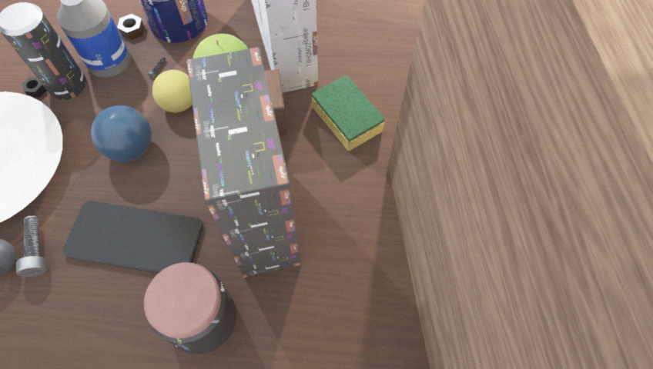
Q1. Find the real distance, not the image one, between the jar at column 190, row 308 and the ball at column 172, row 91. Report lengths in inches. Number only.
A1. 12.0

Q2. What distance separates the bolt at column 31, row 250 from the camera? Report lengths in inches. Number only.
A2. 22.7

Q3. how far apart the bolt at column 31, row 250 and the can at column 42, row 50
Report lengths in inches. Number only.
A3. 9.7

Q4. Where along the depth axis is the can at column 42, row 50, counting from the camera? Report lengths in inches. Number only.
A4. 24.3

